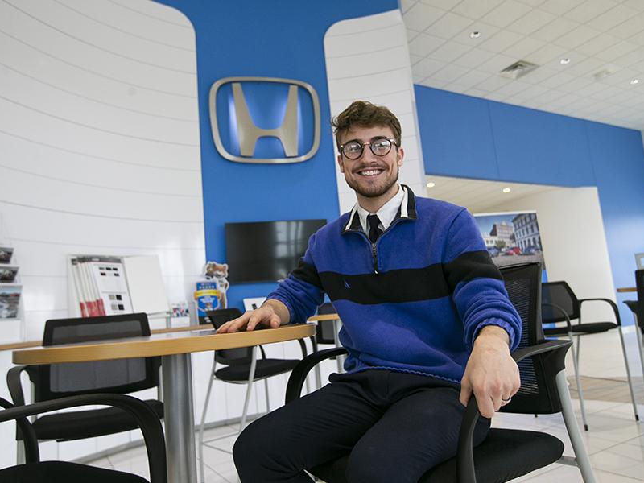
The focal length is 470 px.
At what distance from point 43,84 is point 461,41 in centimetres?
498

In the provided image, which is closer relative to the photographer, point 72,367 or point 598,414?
point 72,367

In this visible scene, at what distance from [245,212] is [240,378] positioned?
2.07 meters

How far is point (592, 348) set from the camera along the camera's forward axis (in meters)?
6.78

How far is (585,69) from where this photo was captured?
7266mm

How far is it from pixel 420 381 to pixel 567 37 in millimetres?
6734

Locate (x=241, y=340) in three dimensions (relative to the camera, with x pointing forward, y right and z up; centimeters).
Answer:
(101, -18, -21)

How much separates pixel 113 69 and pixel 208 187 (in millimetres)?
1249

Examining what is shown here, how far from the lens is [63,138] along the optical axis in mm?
3472

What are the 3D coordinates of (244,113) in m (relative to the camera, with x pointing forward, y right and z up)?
(4.55, -0.76, 1.24)

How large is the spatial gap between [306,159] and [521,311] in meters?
3.49

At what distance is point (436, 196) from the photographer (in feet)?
33.2

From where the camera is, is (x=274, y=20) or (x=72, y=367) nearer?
(x=72, y=367)

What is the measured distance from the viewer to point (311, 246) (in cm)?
152

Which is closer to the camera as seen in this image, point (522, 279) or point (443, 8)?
point (522, 279)

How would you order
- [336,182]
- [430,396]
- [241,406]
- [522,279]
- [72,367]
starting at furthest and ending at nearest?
[336,182]
[241,406]
[72,367]
[522,279]
[430,396]

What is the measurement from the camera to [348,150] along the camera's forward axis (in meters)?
1.39

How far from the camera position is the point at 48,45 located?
349cm

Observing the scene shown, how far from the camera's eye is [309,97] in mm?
4768

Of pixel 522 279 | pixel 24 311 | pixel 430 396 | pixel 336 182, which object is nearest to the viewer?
pixel 430 396

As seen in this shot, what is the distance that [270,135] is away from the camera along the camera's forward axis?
4.61 meters

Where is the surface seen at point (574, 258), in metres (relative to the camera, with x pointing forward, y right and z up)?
(9.14, 4.82, -0.31)

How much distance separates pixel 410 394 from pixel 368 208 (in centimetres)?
55
